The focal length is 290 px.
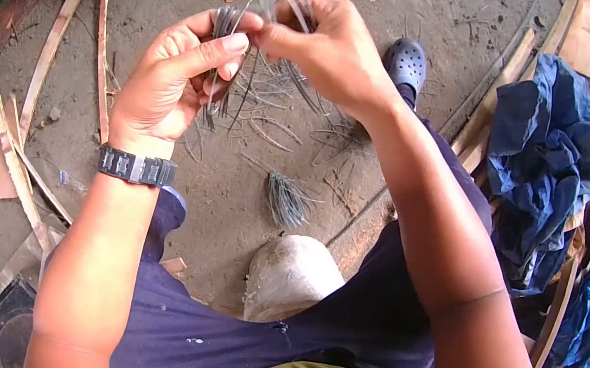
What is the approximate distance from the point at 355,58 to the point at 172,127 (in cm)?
16.4

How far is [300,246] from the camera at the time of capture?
2.602 feet

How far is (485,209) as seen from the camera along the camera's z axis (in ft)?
1.112

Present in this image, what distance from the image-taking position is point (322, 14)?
0.675ft

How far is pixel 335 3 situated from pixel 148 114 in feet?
0.578

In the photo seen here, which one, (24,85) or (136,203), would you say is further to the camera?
(24,85)

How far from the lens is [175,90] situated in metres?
0.201

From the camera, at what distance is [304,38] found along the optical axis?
0.660ft

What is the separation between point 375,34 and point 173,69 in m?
0.709

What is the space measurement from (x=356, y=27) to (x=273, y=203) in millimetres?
629

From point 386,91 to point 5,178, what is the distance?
1.096 m

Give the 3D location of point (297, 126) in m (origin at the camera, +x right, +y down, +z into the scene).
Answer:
(0.010, -0.153, 0.765)

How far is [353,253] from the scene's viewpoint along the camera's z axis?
0.916m

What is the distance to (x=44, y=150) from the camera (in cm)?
63.7

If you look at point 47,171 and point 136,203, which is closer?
point 136,203

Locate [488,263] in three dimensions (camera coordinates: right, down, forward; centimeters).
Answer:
(20.6, 7.1, 24.5)

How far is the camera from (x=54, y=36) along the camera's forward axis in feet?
1.743

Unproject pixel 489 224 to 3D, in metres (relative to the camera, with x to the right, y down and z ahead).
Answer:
(0.280, 0.045, 0.343)

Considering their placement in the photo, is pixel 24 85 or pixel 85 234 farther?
pixel 24 85

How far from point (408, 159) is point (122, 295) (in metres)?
0.292

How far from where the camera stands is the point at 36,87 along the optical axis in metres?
0.561
